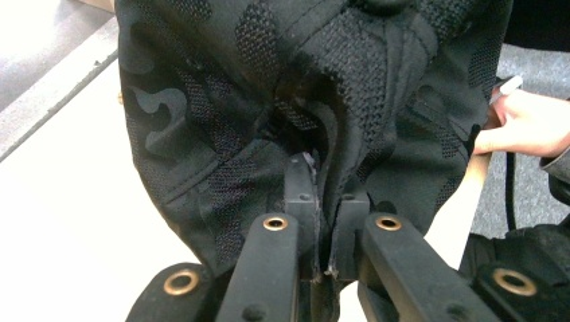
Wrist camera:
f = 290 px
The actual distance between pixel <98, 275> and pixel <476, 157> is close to 0.5 m.
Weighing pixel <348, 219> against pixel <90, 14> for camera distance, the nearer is pixel <348, 219>.
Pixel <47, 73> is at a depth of 1.4 m.
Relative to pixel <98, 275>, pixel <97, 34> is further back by 1.1 m.
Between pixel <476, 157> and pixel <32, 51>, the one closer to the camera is pixel <476, 157>.
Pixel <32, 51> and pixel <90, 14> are 0.3 m apart.
